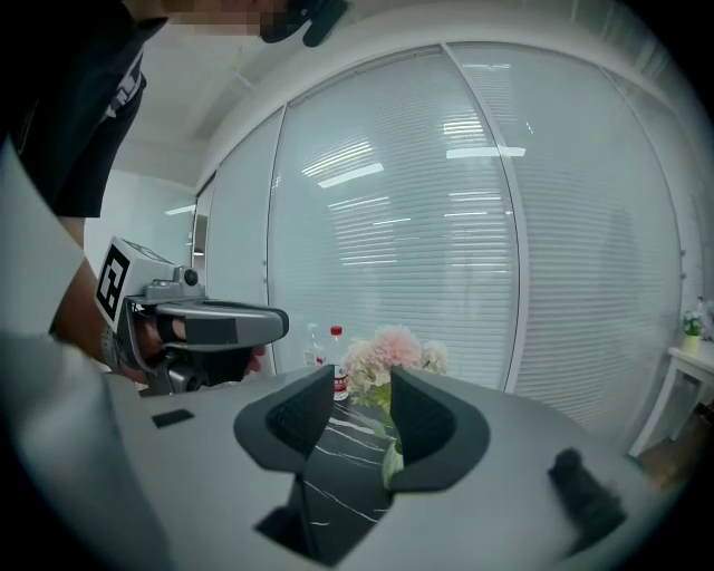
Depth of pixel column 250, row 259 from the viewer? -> Looking through the camera, pixel column 250, row 259 is about 91.9 cm away.
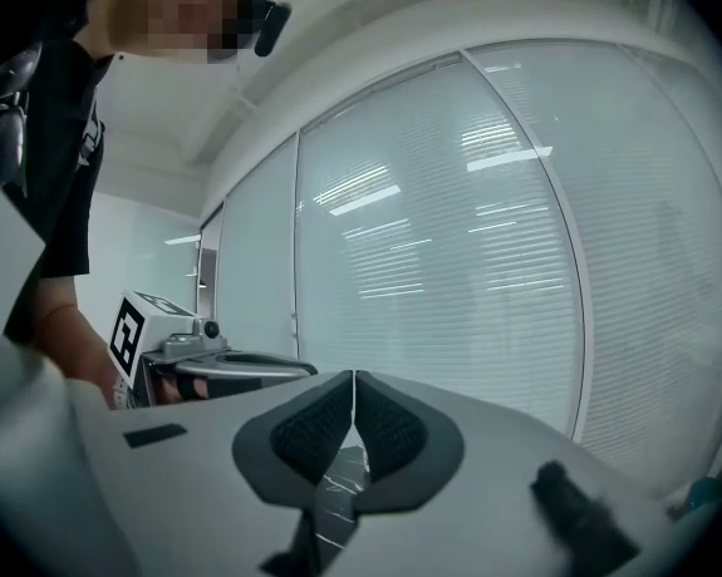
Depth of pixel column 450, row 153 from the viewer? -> Looking through the camera, pixel column 450, row 153 is about 56.6 cm away.
